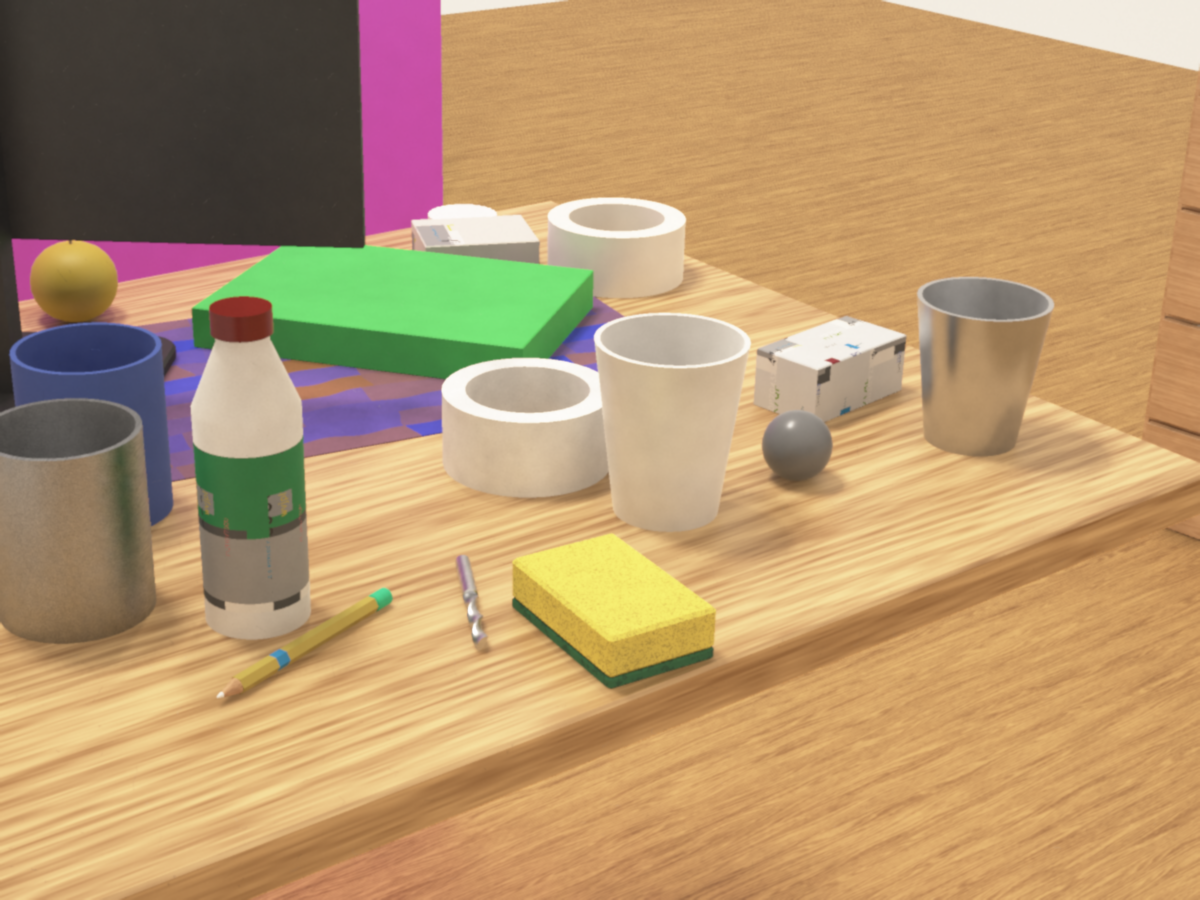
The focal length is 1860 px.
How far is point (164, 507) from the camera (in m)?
1.055
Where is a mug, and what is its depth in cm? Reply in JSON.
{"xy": [74, 521], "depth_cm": 90.2}
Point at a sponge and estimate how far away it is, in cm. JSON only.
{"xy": [613, 610], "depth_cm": 91.2}
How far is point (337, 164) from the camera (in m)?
1.157
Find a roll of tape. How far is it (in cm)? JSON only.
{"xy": [524, 439], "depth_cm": 108.0}
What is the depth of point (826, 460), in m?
1.111
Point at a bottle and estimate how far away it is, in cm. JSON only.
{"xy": [250, 479], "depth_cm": 90.0}
